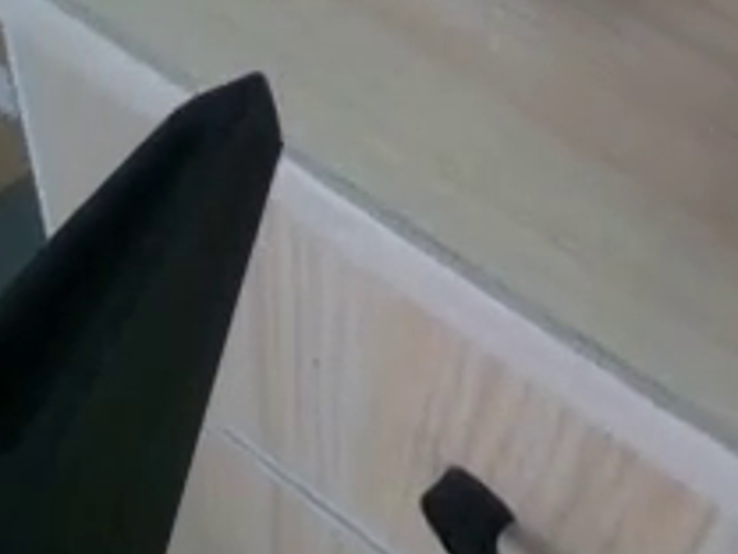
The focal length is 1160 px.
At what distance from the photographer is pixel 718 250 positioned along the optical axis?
269 millimetres

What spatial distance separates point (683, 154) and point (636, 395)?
7.4 cm

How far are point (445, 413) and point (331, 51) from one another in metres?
0.10

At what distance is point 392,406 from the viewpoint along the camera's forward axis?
32.2cm

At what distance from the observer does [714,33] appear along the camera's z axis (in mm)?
318

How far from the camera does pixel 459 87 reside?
0.30 meters

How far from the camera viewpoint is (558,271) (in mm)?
266

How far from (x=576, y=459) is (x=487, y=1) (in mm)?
131

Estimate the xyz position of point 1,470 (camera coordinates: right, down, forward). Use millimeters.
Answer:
(-22, 12, 82)

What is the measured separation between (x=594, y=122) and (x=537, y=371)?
0.233ft

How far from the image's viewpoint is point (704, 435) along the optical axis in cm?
24.0

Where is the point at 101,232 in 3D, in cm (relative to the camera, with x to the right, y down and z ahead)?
(-2.0, -0.4, 10.0)

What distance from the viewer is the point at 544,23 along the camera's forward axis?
318 mm

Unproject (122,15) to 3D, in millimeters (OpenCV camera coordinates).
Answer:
(-61, -67, 315)

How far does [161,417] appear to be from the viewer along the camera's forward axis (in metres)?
0.10

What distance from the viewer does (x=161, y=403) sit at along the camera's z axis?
9.8cm
